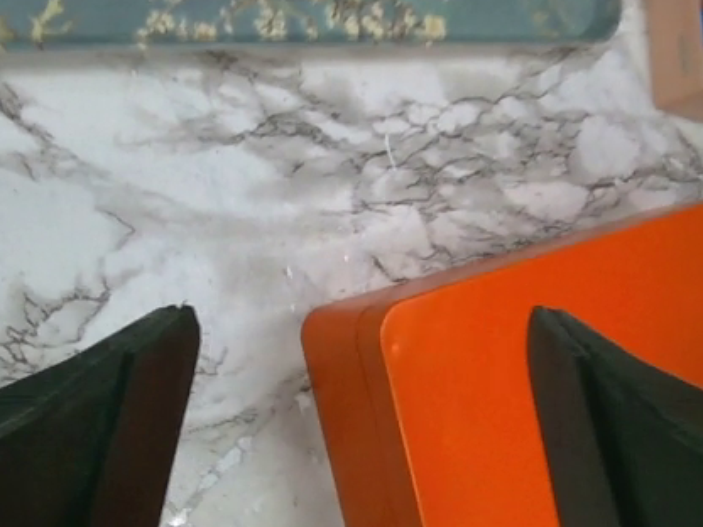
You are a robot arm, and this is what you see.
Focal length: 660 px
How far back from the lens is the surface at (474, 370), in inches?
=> 10.9 in
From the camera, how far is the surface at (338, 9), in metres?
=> 0.335 m
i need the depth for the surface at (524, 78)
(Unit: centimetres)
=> 41.1 cm
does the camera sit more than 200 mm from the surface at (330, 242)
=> yes
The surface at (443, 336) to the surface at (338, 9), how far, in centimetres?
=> 17.8 cm
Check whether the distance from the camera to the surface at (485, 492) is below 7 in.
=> no
